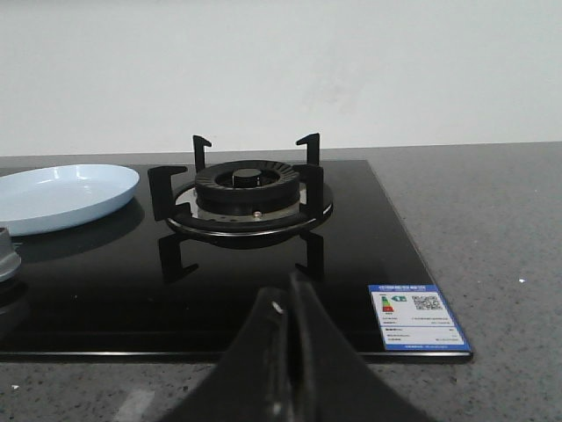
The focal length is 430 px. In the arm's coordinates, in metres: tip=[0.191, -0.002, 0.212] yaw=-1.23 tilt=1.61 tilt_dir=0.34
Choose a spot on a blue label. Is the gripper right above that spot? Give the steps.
Blue label: pixel (416, 317)
Going straight down, the gripper lands: below the picture
Offset right in the picture ≈ 0.073 m
Offset up in the picture ≈ 0.129 m
Picture right, in the arm's axes = (cos(yaw), sin(yaw)) = (cos(-1.23), sin(-1.23)) = (0.334, -0.942)
Picture up, in the arm's axes = (-sin(yaw), cos(yaw)) = (0.942, 0.334)
Move = offset right × picture right + offset up × picture up = 0.073 × (0.334, -0.942) + 0.129 × (0.942, 0.334) = (0.146, -0.026) m
New position = tip + move = (0.191, -0.002) + (0.146, -0.026) = (0.337, -0.028) m
Distance to move = √(0.146² + (-0.026)²) = 0.148 m
Lined up (within 0.02 m)? 0.148 ≥ 0.02, so no
